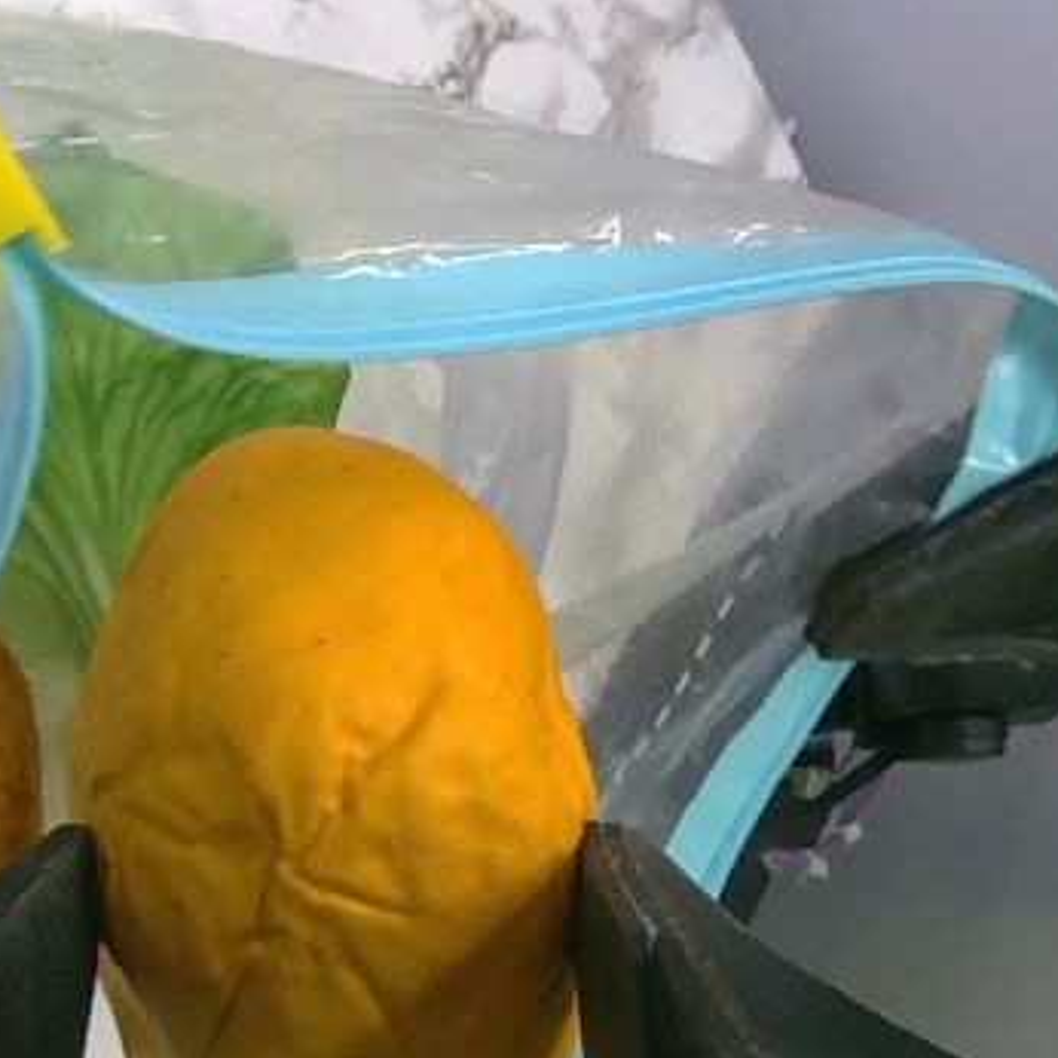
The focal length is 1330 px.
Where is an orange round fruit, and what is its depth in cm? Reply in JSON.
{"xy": [331, 793], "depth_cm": 12.5}
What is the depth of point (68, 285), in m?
0.107
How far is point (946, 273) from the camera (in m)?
0.135
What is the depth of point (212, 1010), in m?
0.130
